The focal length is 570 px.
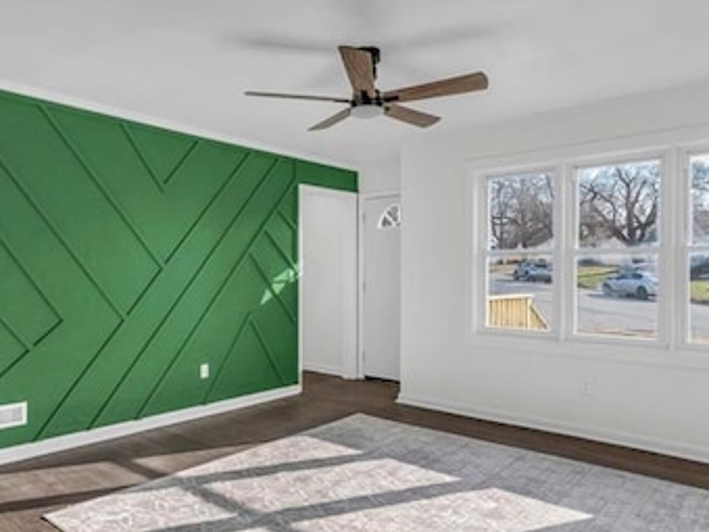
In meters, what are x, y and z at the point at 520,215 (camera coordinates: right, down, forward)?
(1.45, -0.43, 4.93)

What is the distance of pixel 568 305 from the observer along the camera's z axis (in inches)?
179

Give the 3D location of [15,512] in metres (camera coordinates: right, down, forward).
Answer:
(-1.80, 1.32, 3.04)

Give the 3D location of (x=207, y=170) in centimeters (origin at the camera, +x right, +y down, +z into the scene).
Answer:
(-130, -85, 510)

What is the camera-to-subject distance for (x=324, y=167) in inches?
249

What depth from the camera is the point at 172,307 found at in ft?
15.9

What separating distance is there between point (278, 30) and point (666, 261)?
3062mm

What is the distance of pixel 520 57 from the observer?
3.38 metres

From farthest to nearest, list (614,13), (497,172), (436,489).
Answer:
(497,172) > (436,489) > (614,13)

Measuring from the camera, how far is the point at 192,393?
4.98m

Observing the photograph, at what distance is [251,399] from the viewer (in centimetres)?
545

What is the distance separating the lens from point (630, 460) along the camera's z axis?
12.6 feet

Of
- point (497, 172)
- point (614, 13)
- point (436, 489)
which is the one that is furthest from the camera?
point (497, 172)

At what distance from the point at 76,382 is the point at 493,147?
3.85 meters

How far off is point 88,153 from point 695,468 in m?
4.78

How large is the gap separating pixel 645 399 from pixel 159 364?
3796mm

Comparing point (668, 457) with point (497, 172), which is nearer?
point (668, 457)

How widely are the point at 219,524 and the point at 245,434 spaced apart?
159 cm

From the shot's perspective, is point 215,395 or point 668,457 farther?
point 215,395

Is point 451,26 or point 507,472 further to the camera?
point 507,472

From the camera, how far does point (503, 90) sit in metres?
4.01

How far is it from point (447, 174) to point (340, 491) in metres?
3.09

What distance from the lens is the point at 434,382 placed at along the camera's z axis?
17.5 feet
